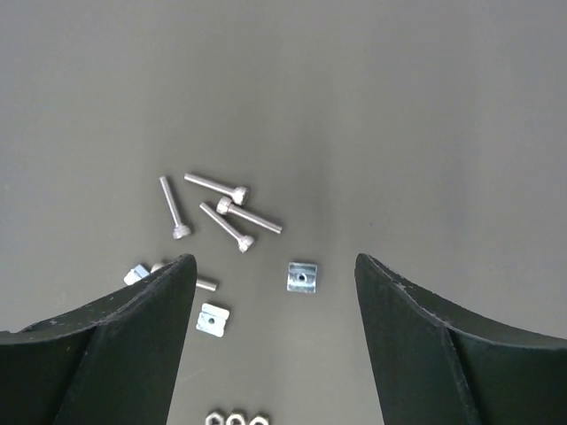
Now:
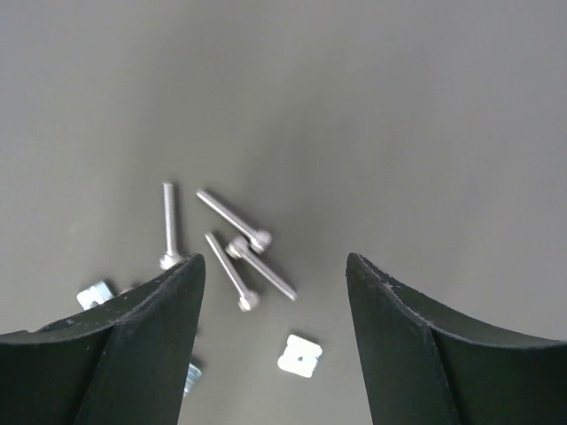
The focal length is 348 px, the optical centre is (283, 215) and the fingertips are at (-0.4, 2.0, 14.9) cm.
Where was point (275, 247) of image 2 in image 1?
[256, 197]
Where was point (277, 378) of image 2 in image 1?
[286, 299]
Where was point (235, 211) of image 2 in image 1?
[217, 181]
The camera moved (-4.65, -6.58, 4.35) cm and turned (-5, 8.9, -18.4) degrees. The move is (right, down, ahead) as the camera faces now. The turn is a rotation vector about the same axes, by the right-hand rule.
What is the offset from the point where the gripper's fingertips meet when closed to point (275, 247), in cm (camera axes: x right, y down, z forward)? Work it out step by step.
Match in image 1: (256, 197)
Lens distortion: small
Corrected for the turn = (256, 197) rotated by (5, -8.9, 18.4) degrees = (213, 149)
Parallax in y = 149 - 247 = -98 px
Pixels from centre = 149 - 215 = -66 px
Depth = (focal length * move down - pixels from centre * move ahead) / parallax = (348 * (-6.58) - (-66) * 4.35) / (-98) = (-2289.84 - (-287.1)) / (-98) = -2002.74 / (-98) = 20.4 cm
Right of the camera = (x - centre x) * depth / focal length = (275 - 283) * 20.4 / 348 = -0.5 cm
Down from the camera = (y - centre y) * depth / focal length = (247 - 215) * 20.4 / 348 = 1.9 cm
From the fingertips = (right, down, depth) - fingertips = (-0.5, 1.9, 20.4) - (-0.4, 2.0, 14.9) = (-0.1, -0.1, 5.5) cm
If I closed now, would that point be between the fingertips? no
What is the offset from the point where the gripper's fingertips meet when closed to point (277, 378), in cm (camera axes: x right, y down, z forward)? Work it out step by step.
Match in image 1: (286, 299)
Lens distortion: small
Corrected for the turn = (286, 299) rotated by (5, -8.9, 18.4) degrees = (211, 257)
Parallax in y = 257 - 378 = -121 px
Pixels from centre = 257 - 215 = 42 px
Depth = (focal length * move down - pixels from centre * move ahead) / parallax = (348 * (-6.58) - 42 * 4.35) / (-121) = (-2289.84 - 182.7) / (-121) = -2472.54 / (-121) = 20.4 cm
Right of the camera = (x - centre x) * depth / focal length = (277 - 283) * 20.4 / 348 = -0.4 cm
Down from the camera = (y - centre y) * depth / focal length = (378 - 215) * 20.4 / 348 = 9.6 cm
From the fingertips = (right, down, depth) - fingertips = (-0.4, 9.6, 20.4) - (-0.4, 2.0, 14.9) = (0.0, 7.6, 5.5) cm
If I closed now, would that point be between the fingertips? no
